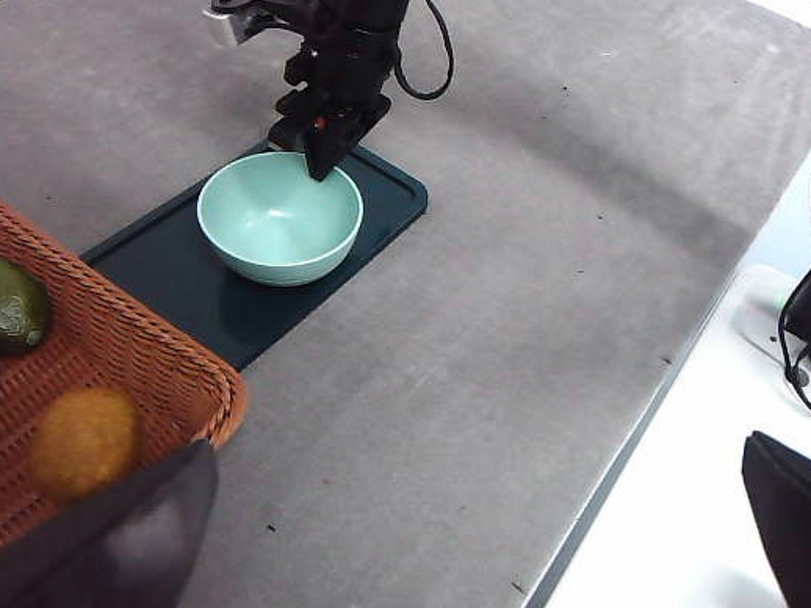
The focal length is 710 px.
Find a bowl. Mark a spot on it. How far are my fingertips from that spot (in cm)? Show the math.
Where the fingertips would meet: at (489, 455), depth ≈ 12.3 cm
Bowl: at (279, 215), depth ≈ 60.0 cm
Ahead = object depth - fingertip depth = 60.0 - 12.3 = 47.7 cm
Right of the fingertips ≈ -17.3 cm
Down from the fingertips ≈ -8.8 cm
Distance = √(ahead² + right² + down²) = √(47.7² + (-17.3)² + (-8.8)²) = 51.5 cm
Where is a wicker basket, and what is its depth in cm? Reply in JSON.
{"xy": [160, 362], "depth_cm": 46.2}
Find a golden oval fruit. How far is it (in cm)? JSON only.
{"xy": [85, 442], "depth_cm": 41.2}
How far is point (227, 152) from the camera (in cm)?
65.7
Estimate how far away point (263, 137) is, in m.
0.676
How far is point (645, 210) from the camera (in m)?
0.683
